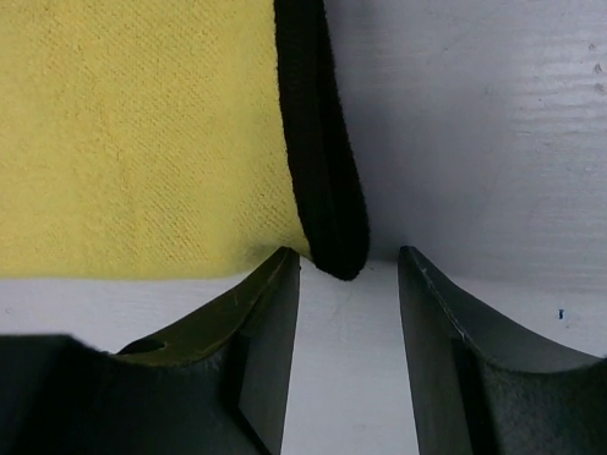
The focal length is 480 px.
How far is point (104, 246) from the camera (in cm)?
17.3
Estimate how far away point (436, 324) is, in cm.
8.8
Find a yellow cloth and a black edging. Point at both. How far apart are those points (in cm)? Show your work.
Yellow cloth: pixel (118, 143), depth ≈ 15.0 cm
Black edging: pixel (327, 191), depth ≈ 13.4 cm
Offset across the image ≈ 6.8 cm
Depth offset = 15.0 - 13.4 = 1.6 cm
Distance = √(offset across the image² + depth offset²) = √(6.8² + 1.6²) = 7.0 cm
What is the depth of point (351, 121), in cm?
13.2
